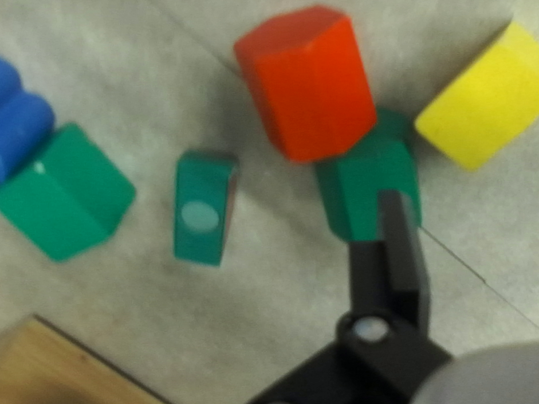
**Question:** Reply with right or left: which side of the yellow block @ (508, 87) is the red block @ (299, 55) on in the image?
**Answer:** left

**Question:** Is the red block @ (299, 55) too wide for a parallel gripper with a 20 millimetres stroke? Reply YES or NO.
**Answer:** YES

**Question:** Please say whether the green block @ (66, 199) is too wide for gripper fingers that open to 30 millimetres. Reply YES or NO.
**Answer:** YES

**Question:** Assuming the yellow block @ (508, 87) stays put, should the green block @ (66, 199) be carried down or up in the picture to reach it?
**Answer:** up

**Question:** In the photo, is the yellow block @ (508, 87) right or left of the green block @ (66, 199)?
**Answer:** right

**Question:** quick one: in the image, would the green block @ (66, 199) go down or up to get to the red block @ (299, 55)?
**Answer:** up

